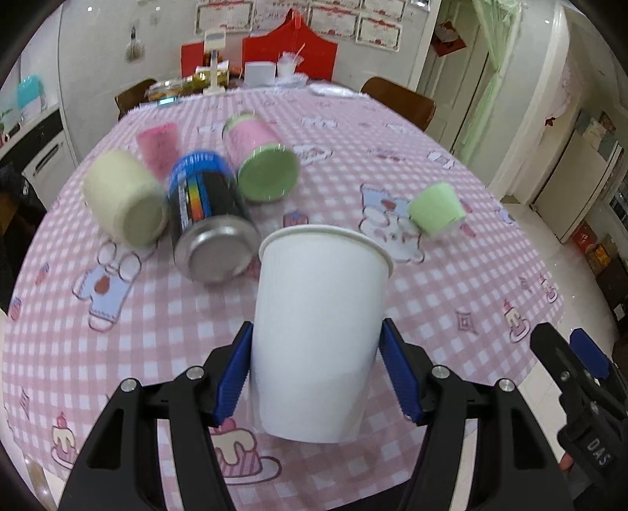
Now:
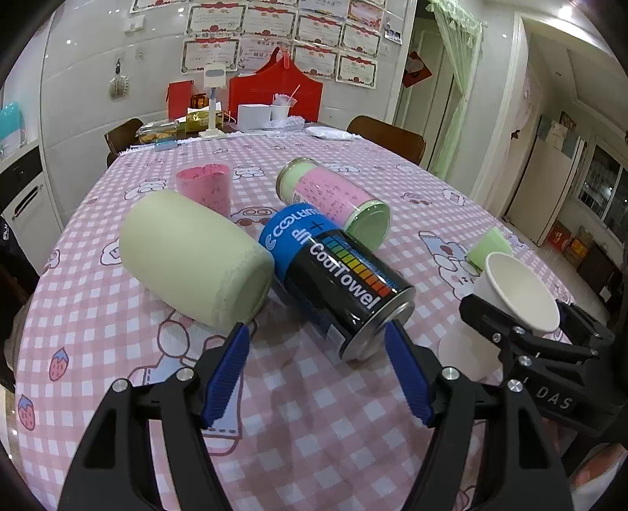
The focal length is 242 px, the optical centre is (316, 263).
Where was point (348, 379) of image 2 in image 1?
[199, 297]
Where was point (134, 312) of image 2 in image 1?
[92, 236]
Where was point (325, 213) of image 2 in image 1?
[234, 158]
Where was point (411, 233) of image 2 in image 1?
[352, 184]
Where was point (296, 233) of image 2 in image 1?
[179, 173]
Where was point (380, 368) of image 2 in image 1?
[230, 296]
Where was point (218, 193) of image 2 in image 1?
[163, 146]
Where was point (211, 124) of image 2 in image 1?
[213, 82]
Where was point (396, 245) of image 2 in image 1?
[323, 193]
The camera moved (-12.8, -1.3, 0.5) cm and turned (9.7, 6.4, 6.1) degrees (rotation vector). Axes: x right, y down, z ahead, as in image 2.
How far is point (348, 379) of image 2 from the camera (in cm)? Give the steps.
Same point in image 1: (199, 297)
Lens distortion: too large to triangulate
Depth ≈ 15.0 cm
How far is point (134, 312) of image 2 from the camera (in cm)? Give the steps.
Same point in image 1: (92, 236)
Lens distortion: too large to triangulate
Depth ≈ 15.4 cm
